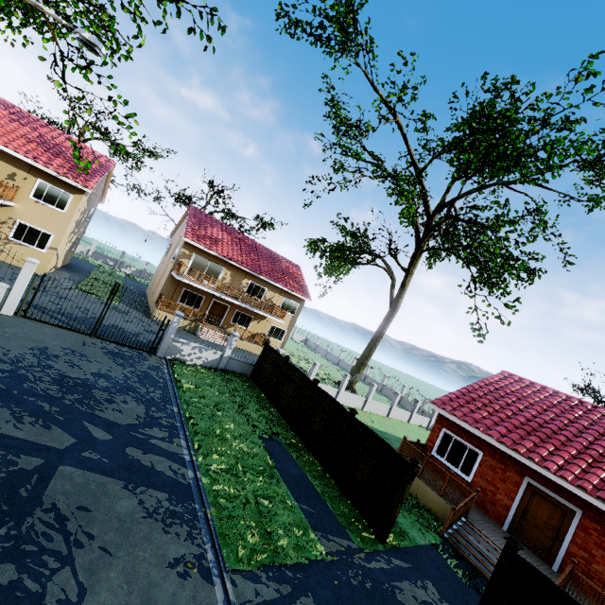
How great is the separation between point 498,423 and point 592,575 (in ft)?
16.5

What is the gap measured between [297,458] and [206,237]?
20.2 metres

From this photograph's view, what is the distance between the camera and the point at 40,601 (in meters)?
4.33

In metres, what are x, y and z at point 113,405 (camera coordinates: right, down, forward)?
(-6.12, 3.33, 9.81)

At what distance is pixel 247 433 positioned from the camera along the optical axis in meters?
11.7

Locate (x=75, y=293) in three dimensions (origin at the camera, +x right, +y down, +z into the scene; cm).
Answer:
(-1516, -60, 2017)

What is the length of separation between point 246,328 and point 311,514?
1937 cm

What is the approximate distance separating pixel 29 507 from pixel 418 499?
42.5ft

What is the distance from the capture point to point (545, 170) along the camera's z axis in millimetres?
15117

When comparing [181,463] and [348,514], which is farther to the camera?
[348,514]

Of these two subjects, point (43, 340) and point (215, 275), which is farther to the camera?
point (215, 275)

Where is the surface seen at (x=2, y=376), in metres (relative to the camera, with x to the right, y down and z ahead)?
(-8.60, 2.13, 8.67)

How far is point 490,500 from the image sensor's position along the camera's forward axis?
12391mm

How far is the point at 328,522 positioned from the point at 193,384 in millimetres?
8406

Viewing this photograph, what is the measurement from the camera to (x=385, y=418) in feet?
82.8

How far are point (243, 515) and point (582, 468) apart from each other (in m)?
12.0

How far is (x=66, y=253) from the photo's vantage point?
1004 inches

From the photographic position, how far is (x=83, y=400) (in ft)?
30.6

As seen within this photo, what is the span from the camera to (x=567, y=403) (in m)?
14.7

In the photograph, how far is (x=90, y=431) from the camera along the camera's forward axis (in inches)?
320

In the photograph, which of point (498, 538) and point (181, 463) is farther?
point (498, 538)

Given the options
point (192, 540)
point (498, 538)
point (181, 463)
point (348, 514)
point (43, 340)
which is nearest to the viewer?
point (192, 540)

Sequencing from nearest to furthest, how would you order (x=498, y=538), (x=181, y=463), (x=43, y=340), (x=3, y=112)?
(x=181, y=463) → (x=498, y=538) → (x=43, y=340) → (x=3, y=112)
